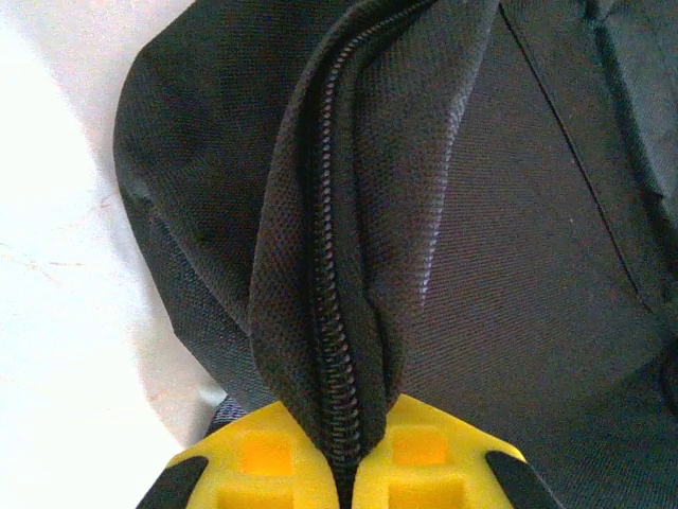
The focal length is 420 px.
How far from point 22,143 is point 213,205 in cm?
5.6

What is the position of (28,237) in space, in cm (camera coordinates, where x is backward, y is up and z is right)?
(-11.8, 0.4, -9.0)

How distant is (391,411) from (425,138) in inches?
2.14

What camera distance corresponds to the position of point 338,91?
0.084 meters

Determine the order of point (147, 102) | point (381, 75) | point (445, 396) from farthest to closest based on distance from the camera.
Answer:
point (445, 396), point (147, 102), point (381, 75)

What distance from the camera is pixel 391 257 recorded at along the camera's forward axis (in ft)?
0.261

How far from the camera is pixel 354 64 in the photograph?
89 millimetres

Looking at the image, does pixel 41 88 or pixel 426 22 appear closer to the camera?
pixel 426 22

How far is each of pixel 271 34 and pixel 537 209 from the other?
0.170m

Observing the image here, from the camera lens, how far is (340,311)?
7.3cm

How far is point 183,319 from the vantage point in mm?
124

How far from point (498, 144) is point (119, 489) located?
217 millimetres

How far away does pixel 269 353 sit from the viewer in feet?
0.238

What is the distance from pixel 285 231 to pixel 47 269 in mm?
90

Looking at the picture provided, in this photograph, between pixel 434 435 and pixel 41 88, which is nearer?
pixel 434 435

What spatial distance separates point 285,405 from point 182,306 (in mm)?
63

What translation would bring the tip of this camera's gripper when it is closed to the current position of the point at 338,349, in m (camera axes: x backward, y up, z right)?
(0.022, 0.018, -0.002)

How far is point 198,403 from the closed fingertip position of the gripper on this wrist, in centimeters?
7.8

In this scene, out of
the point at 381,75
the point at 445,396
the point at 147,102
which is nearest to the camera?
the point at 381,75

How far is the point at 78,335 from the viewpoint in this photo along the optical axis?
4.99 inches

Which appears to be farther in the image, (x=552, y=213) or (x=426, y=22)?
(x=552, y=213)

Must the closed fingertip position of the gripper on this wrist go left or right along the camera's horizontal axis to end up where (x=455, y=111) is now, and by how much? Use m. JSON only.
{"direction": "right", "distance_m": 0.023}

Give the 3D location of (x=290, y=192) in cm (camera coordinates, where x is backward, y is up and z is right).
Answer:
(-7.7, 1.1, -0.9)

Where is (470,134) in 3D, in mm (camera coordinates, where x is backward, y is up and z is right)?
(-200, 57, 63)

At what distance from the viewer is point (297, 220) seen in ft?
0.250

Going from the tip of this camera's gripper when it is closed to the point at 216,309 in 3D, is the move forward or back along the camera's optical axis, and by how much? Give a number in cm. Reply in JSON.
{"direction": "forward", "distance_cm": 2.7}

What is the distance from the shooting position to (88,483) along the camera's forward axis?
0.131m
